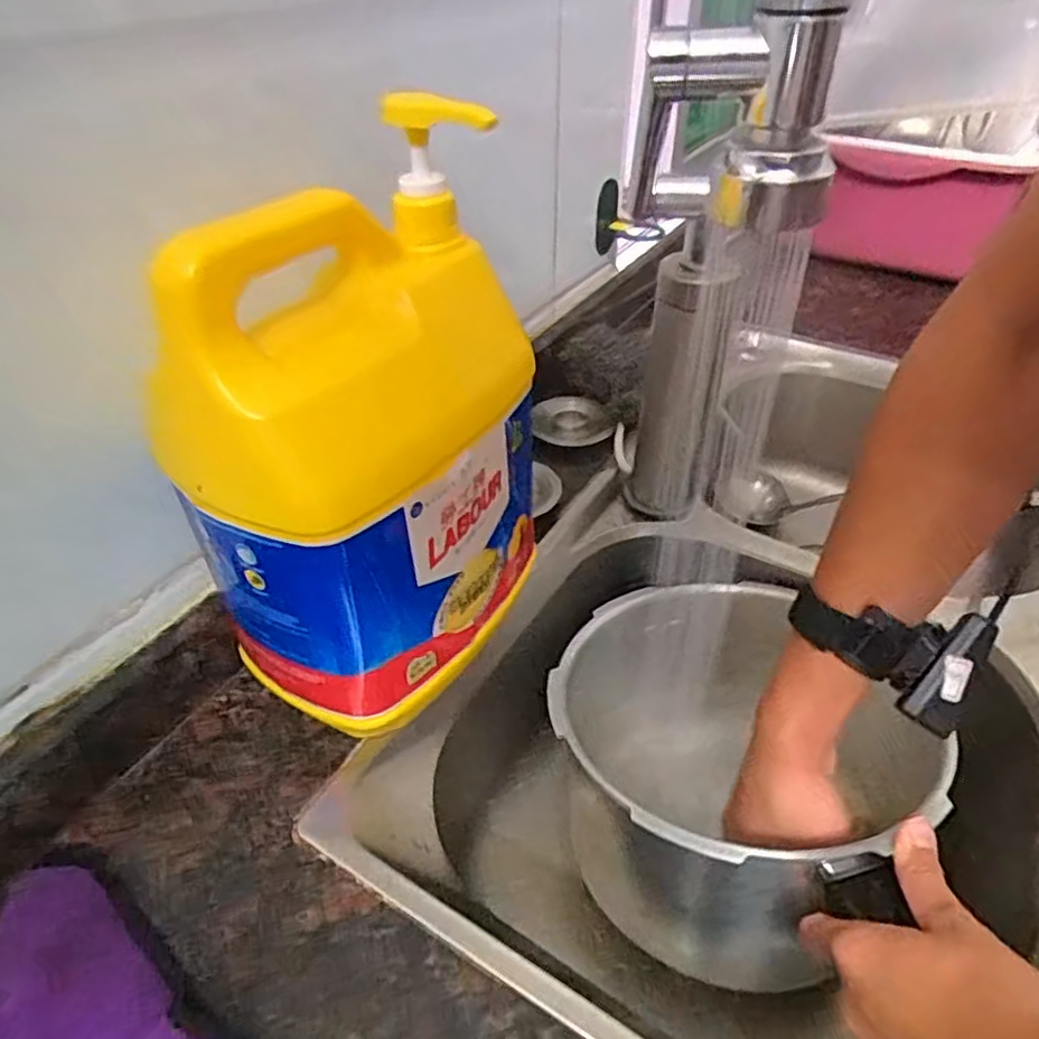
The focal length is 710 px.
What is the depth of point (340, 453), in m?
0.323
